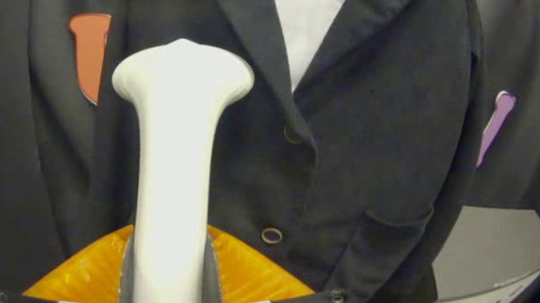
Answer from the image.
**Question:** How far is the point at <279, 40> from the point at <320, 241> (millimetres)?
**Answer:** ~221 mm

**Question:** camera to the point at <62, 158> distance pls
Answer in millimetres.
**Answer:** ~772 mm

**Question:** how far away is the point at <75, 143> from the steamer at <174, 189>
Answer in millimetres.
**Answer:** ~789 mm

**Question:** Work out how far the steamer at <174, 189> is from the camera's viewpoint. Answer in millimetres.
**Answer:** ~121 mm

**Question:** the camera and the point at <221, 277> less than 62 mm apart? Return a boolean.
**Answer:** False

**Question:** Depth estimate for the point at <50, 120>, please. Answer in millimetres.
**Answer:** ~698 mm

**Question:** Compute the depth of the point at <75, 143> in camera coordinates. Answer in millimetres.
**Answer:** ~716 mm

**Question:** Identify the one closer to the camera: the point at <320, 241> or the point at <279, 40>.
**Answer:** The point at <279, 40>

